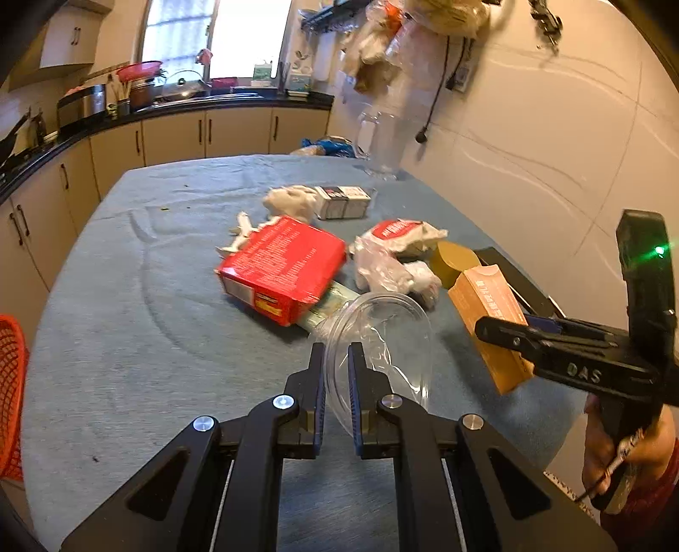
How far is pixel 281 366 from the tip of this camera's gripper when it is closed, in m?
0.075

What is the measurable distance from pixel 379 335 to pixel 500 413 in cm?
14.4

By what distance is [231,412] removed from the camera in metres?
0.150

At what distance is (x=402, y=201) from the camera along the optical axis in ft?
1.550

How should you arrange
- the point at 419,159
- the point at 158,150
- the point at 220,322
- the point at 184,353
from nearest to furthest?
the point at 184,353
the point at 220,322
the point at 419,159
the point at 158,150

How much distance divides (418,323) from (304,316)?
8.7 cm

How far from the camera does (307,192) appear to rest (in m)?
0.304

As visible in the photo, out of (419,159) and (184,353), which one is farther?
(419,159)

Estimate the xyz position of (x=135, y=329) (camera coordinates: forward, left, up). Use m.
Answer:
(0.172, 0.174, -0.040)

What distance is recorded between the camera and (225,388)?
0.162 m

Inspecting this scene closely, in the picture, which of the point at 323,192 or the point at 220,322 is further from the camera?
the point at 323,192

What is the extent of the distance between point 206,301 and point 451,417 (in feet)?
0.760

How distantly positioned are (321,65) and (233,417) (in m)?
1.848

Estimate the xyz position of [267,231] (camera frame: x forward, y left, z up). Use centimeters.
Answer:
(24.4, 6.8, 5.0)

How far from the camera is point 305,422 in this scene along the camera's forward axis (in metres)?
0.074

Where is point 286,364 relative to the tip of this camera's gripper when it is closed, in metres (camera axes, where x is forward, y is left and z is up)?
(0.057, 0.039, -0.027)

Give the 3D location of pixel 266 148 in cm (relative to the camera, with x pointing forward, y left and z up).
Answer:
(130.6, 40.6, 76.1)

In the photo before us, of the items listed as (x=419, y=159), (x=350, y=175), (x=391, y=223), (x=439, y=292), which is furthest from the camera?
(x=419, y=159)

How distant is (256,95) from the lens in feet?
4.049

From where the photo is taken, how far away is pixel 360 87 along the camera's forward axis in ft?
2.908

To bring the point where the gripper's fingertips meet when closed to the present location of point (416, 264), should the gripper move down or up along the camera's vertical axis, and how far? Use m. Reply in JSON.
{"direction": "up", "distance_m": 0.052}

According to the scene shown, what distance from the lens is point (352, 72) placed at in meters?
0.835

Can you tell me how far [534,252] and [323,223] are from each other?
484 millimetres

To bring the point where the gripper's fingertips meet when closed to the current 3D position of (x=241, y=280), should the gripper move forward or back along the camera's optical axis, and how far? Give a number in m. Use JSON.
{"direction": "forward", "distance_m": 0.062}

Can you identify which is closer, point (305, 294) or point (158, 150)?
point (305, 294)

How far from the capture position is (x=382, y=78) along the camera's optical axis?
0.795 metres

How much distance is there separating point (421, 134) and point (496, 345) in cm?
76.1
